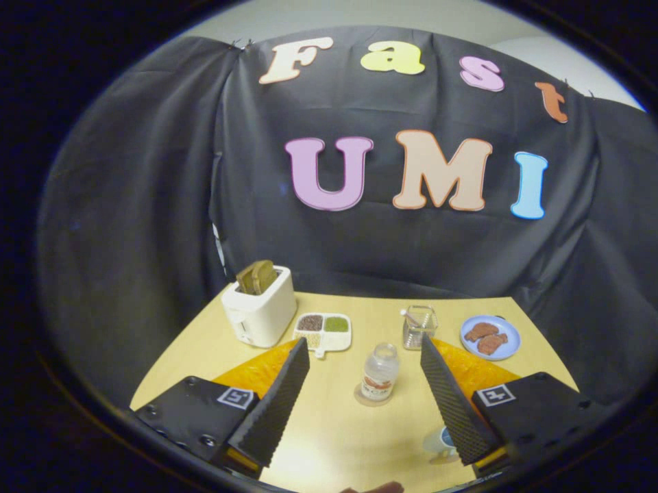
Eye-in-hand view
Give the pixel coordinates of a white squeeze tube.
I don't see the white squeeze tube anywhere in the frame.
Depth ordering question: the surface at (260, 207) in front of the surface at (331, 310) relative to the camera? Reply YES or NO.
NO.
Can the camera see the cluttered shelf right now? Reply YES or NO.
NO.
Locate a bottle and estimate the distance from the camera (centimetres).
(380, 373), 29.6 centimeters
how much behind the white toaster at (259, 308) is the surface at (340, 324)
The surface at (340, 324) is 13.1 centimeters farther back.
From this vantage point, how far off is the surface at (292, 325)?
Somewhere near 60.5 centimeters.
Give the 3D distance separating the surface at (559, 305) and the white divided dish at (324, 333).
Around 112.0 centimeters.
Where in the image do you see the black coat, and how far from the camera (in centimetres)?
This photo doesn't show any black coat.
